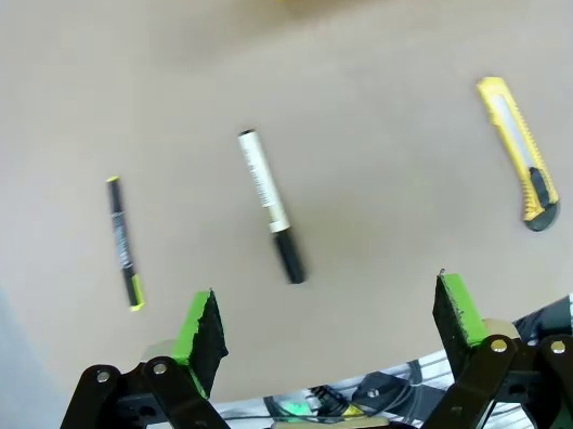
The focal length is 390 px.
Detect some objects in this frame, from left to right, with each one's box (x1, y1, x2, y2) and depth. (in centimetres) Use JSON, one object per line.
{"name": "black highlighter pen", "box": [107, 177, 145, 311], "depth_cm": 35.7}
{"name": "black highlighter pen", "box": [238, 130, 305, 284], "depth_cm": 32.7}
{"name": "yellow utility knife", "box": [478, 77, 559, 232], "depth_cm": 29.5}

